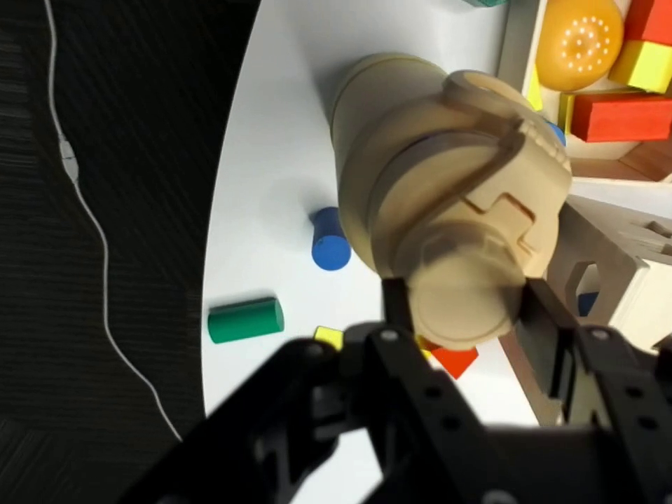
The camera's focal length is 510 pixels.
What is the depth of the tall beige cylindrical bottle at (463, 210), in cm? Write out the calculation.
Real size ≈ 9.2 cm
Edges: (338, 181), (557, 232)
Size in pixels = √((557 - 338)² + (232 - 181)²) = 225 px
Depth = focal length · real size / size in pixels = 510 · 9.2 / 225 = 20.9 cm
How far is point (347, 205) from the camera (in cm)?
22.1
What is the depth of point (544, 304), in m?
0.144
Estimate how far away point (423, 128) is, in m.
0.202
